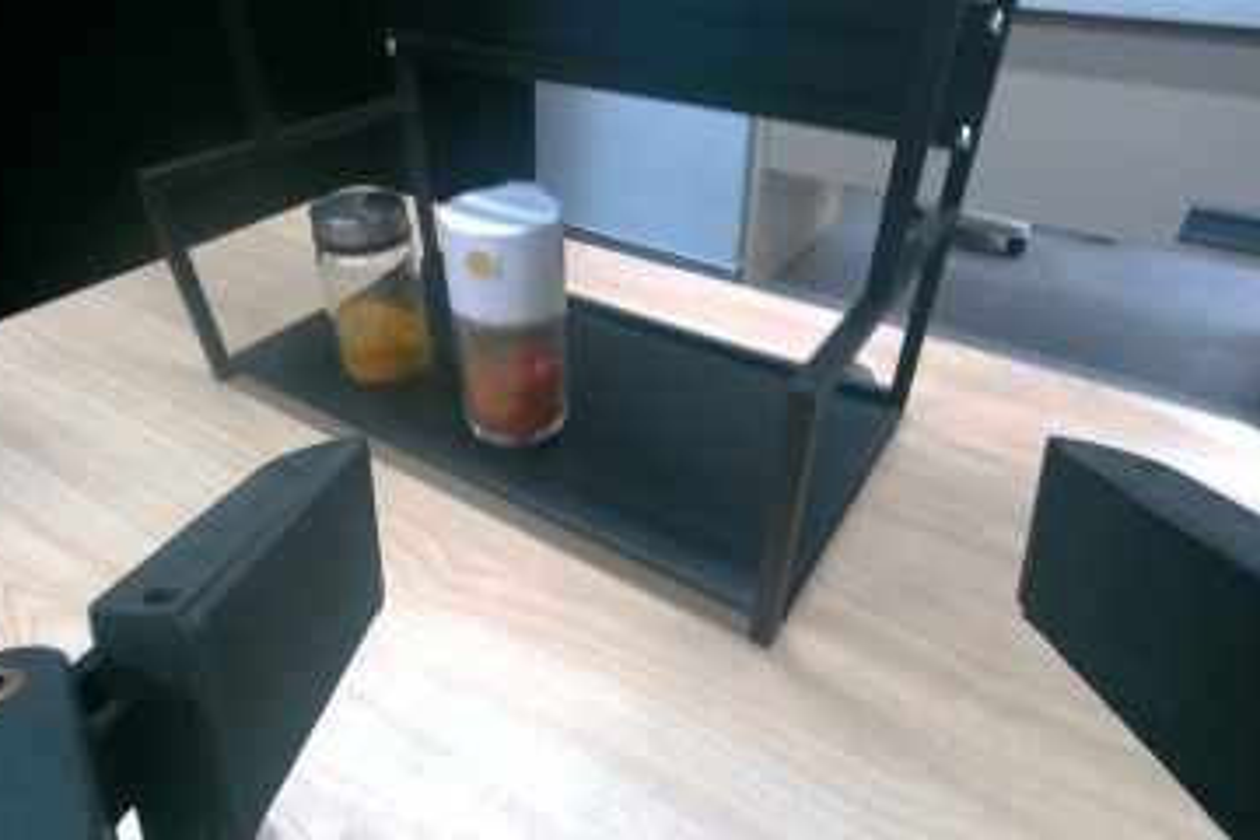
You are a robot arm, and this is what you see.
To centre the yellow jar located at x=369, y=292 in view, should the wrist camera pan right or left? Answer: left
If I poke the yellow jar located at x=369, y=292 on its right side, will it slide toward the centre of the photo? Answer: no
